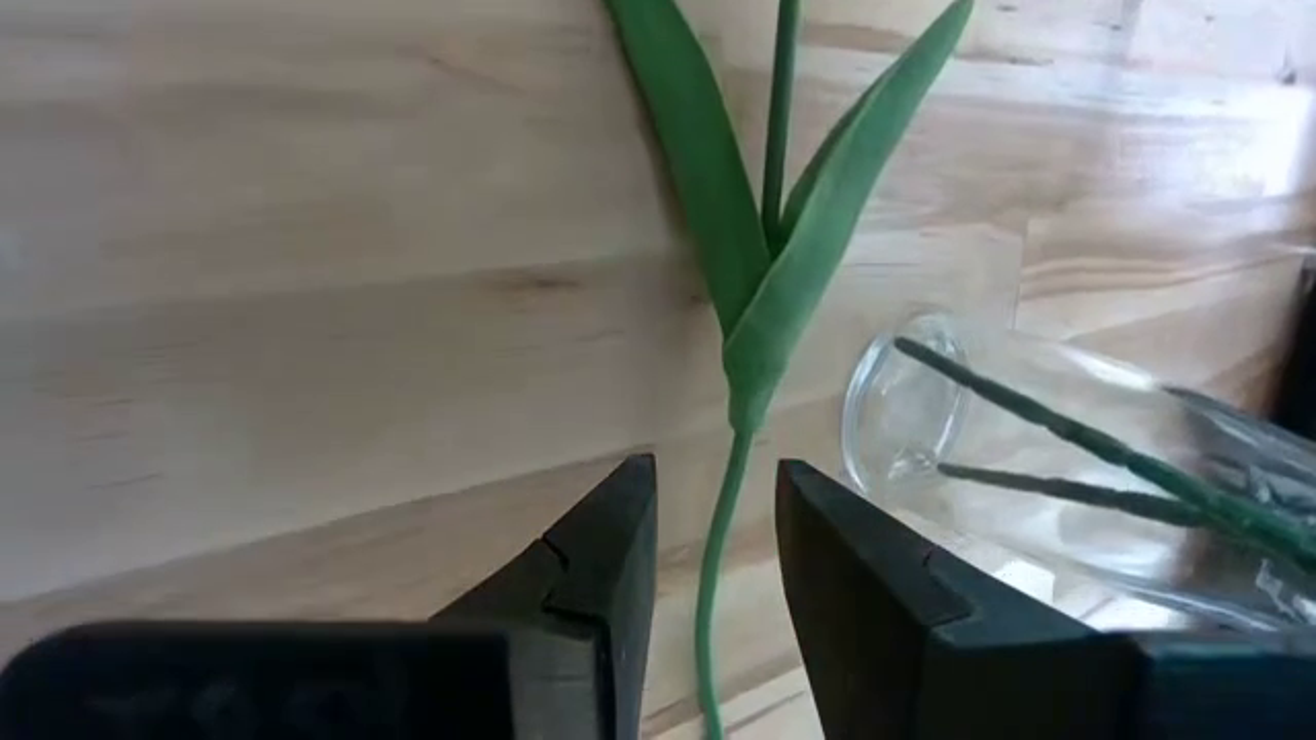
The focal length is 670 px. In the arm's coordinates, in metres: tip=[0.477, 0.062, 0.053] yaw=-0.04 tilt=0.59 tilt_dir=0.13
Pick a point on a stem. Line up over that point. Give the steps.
Stem: pixel (724, 473)
Going straight down, the gripper lands at: (590, 416)
Error right in the picture ≈ 0.037 m
Error up in the picture ≈ -0.022 m
Picture right, in the arm's axes = (cos(yaw), sin(yaw)) = (cos(-0.04), sin(-0.04)) = (0.999, -0.040)
Picture up, in the arm's axes = (-sin(yaw), cos(yaw)) = (0.040, 0.999)
Move = error right * picture right + error up * picture up = 0.037 * (0.999, -0.040) + (-0.022) * (0.040, 0.999) = (0.036, -0.023) m
New position = tip + move = (0.477, 0.062) + (0.036, -0.023) = (0.513, 0.039) m
Distance to move = sqrt(0.036^2 + (-0.023)^2) = 0.043 m
Lined up already (within 0.02 m)? 0.043 >= 0.02, so no
